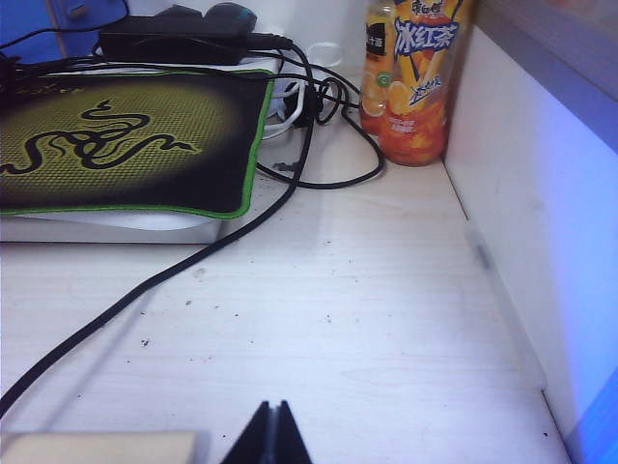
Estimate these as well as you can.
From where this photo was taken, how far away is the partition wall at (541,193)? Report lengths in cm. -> 26.0 centimeters.
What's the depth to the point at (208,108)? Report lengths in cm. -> 39.1 centimeters.
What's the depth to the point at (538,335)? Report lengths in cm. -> 26.0 centimeters.
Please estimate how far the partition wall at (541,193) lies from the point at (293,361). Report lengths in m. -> 0.177 meters.
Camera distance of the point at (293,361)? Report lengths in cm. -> 26.2 centimeters.
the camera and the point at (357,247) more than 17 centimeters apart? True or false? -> True.
